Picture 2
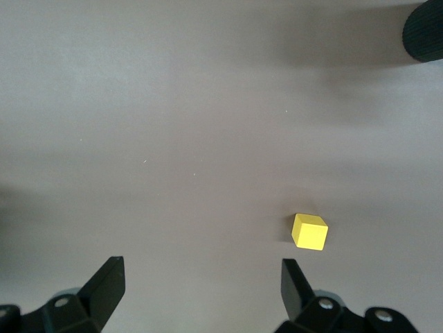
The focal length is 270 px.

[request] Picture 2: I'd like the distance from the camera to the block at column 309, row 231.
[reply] 0.491 meters.
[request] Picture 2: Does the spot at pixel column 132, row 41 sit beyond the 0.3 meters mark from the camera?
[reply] Yes.
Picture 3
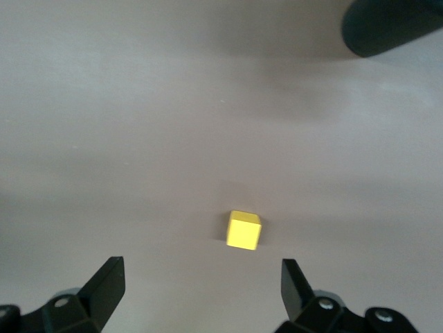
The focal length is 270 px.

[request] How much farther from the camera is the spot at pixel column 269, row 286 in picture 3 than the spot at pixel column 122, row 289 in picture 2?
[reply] 0.388 meters.
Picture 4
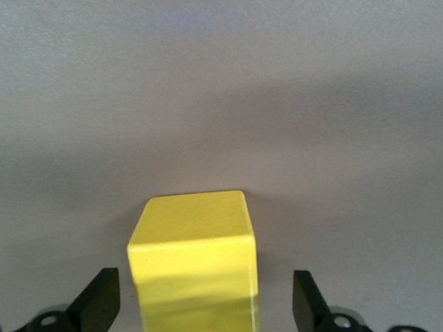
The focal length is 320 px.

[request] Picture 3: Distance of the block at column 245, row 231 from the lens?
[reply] 0.465 meters.
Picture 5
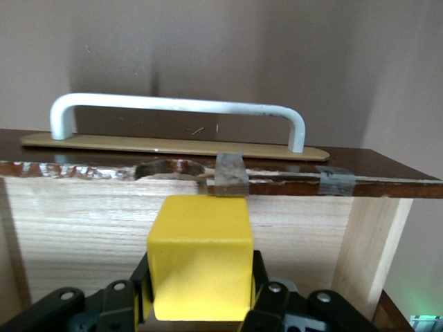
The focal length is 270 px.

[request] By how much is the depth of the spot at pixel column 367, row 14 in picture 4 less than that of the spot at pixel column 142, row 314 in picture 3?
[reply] 0.417 meters.
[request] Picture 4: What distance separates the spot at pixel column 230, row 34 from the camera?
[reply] 0.145 meters.
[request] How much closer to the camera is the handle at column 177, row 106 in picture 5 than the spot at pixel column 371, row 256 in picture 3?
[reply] 0.339 meters.
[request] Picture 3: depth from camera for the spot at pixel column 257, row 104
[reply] 0.466 meters.
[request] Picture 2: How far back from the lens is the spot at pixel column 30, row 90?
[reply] 0.501 meters.
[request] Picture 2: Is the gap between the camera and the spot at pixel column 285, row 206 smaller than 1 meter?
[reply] Yes.
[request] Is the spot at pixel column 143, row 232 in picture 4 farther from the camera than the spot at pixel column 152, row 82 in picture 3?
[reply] No.
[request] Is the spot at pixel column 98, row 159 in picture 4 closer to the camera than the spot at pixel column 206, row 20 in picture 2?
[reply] Yes.
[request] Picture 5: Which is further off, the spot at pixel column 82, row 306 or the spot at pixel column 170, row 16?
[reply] The spot at pixel column 170, row 16.
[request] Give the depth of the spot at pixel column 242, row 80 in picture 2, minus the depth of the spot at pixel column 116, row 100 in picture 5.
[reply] 0.309 meters.
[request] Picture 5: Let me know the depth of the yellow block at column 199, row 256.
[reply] 0.131 meters.
